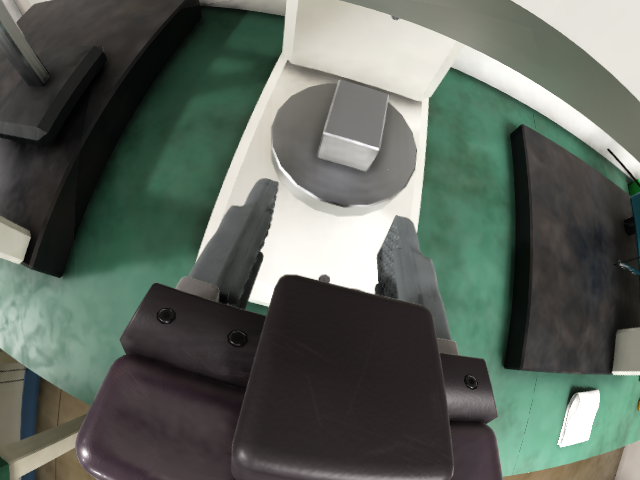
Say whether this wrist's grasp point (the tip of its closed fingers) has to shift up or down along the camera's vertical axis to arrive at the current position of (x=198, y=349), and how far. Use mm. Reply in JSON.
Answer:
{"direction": "down", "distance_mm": 34}

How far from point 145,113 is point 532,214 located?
58.7 centimetres

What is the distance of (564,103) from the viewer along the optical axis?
1.503 feet

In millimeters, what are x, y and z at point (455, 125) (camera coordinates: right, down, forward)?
(221, -187, 455)

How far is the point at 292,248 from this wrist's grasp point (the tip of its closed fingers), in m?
0.118

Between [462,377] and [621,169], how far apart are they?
35.76 inches

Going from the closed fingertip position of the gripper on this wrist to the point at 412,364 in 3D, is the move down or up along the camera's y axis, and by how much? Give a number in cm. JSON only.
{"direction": "down", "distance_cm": 3.0}

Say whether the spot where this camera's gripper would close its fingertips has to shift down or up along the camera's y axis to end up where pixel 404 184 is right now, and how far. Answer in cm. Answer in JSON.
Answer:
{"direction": "up", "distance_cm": 2.9}

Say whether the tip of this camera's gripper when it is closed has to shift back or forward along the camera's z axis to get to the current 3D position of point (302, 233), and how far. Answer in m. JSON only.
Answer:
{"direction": "forward", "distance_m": 0.118}

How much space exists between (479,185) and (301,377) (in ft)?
1.546

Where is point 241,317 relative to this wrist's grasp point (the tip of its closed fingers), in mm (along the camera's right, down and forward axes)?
(-24, 28, -87)

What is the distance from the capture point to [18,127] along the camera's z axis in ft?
0.793

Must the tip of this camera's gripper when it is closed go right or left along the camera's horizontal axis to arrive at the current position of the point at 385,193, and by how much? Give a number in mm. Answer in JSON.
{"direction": "right", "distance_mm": 39}

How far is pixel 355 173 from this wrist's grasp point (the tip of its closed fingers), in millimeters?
64

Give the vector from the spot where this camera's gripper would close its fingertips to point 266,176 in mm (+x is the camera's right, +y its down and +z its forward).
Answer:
(-56, -49, 127)

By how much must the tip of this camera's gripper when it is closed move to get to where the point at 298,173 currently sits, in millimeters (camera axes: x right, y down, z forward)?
(-20, -34, 44)

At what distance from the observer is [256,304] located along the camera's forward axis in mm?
340

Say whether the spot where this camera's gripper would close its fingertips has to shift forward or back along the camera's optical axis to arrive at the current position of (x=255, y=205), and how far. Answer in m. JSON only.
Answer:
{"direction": "back", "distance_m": 0.032}

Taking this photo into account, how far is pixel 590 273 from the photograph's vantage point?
0.379 meters

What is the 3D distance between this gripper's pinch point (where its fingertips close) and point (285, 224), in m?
0.123
